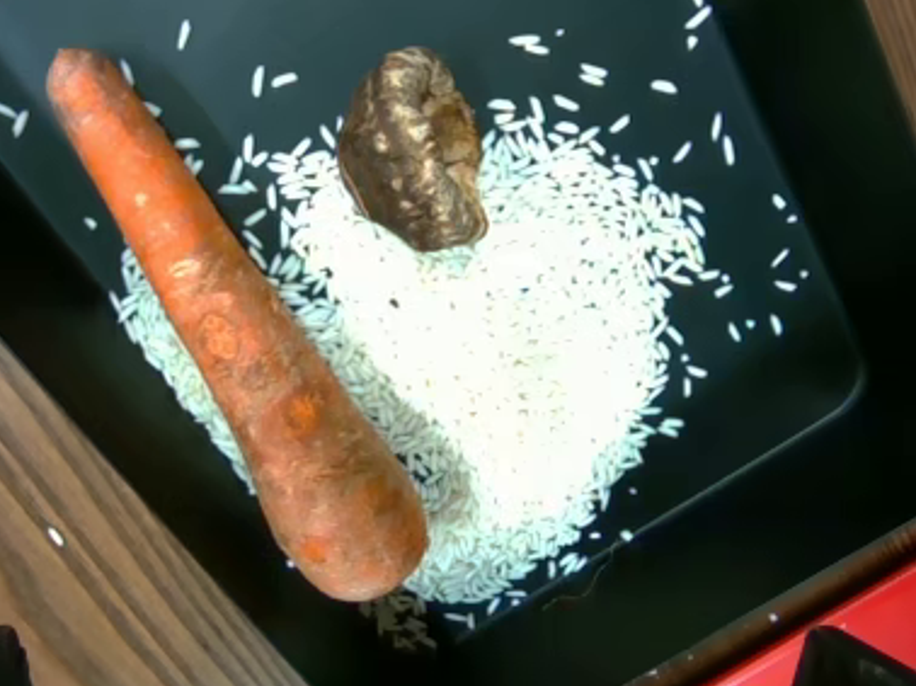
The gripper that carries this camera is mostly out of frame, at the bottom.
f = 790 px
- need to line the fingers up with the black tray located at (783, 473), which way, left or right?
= right
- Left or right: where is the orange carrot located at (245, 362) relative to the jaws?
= left
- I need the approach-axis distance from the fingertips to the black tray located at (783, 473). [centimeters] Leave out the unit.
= 12.4
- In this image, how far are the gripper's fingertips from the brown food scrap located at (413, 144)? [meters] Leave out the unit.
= 0.107
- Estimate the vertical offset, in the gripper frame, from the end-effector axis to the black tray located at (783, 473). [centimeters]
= down 5.0
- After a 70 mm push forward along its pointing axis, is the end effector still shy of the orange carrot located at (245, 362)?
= Yes
